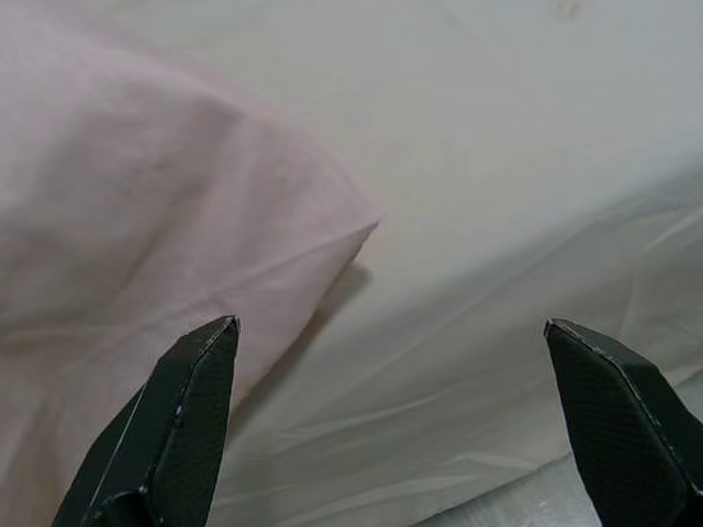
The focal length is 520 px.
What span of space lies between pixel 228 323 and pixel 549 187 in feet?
0.82

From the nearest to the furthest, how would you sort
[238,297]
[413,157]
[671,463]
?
[671,463] → [238,297] → [413,157]

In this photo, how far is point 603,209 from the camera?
0.32 meters

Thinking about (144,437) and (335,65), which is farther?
(335,65)

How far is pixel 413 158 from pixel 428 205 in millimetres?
37

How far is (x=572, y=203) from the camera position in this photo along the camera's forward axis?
309 mm

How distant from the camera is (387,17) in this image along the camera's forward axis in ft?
1.34

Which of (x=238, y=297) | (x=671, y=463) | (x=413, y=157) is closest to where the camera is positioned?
(x=671, y=463)

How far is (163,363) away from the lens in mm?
89

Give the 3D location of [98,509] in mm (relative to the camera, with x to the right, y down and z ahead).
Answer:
(-32, 31, 65)

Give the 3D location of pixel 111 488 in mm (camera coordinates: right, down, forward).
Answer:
(-31, 29, 67)

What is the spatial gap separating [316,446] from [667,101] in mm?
307

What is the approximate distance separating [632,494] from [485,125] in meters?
0.28

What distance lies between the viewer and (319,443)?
321 millimetres

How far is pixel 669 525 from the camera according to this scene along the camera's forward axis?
7.0 centimetres

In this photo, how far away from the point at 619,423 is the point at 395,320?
0.21 meters

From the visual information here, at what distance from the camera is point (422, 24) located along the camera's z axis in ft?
1.30

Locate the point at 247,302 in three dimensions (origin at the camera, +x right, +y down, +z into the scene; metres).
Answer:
(-0.047, 0.018, 0.236)

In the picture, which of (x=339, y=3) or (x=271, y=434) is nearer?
(x=271, y=434)

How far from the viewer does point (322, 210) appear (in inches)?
9.98

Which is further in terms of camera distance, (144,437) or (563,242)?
(563,242)

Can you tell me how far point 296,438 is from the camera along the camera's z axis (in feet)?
1.02

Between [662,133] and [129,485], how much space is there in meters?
0.35
